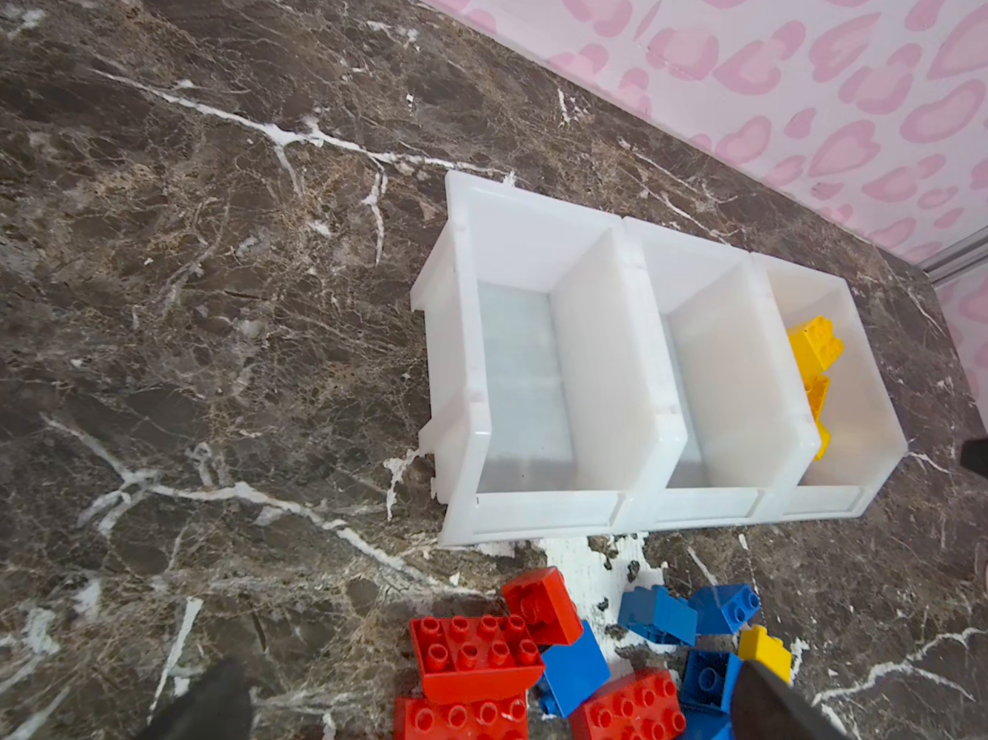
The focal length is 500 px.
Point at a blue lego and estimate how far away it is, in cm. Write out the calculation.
Position in the image: (654, 615)
Edges: (618, 612), (696, 617)
Span in the image = √((696 - 618)² + (617 - 612)²) = 78 px
Physical span ≈ 4.5 cm
Distance = focal length · physical span / span in the image = 500 · 4.5 / 78 = 28.8 cm
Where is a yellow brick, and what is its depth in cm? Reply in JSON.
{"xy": [768, 646], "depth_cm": 33.7}
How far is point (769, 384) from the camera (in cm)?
34.1
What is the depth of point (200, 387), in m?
0.254
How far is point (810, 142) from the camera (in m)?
0.583
